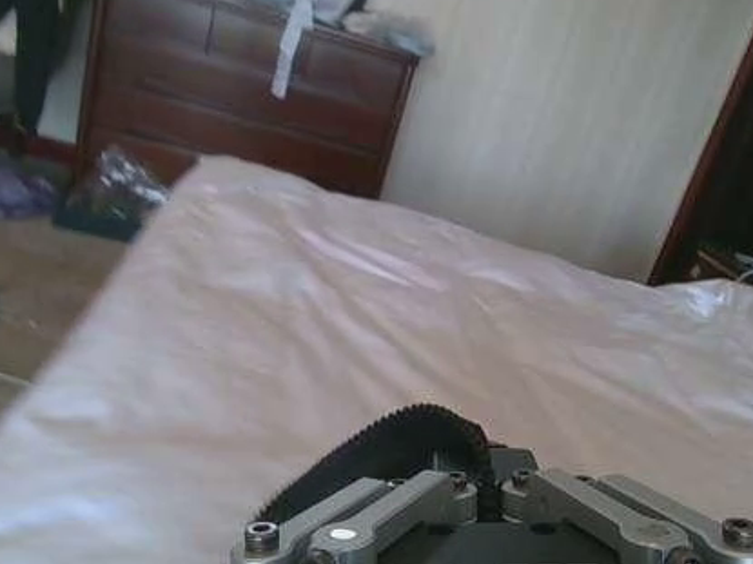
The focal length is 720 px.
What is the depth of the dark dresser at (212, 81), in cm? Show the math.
True span ≈ 116.5 cm
Endpoints: (89, 65), (404, 106)
Span in pixels = sqrt((404 - 89)^2 + (106 - 65)^2) = 318 px
Depth = focal length * true span / span in pixels = 720 * 116.5 / 318 = 263.8 cm
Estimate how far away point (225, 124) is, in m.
2.724
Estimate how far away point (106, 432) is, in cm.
54.4
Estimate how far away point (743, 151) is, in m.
3.476
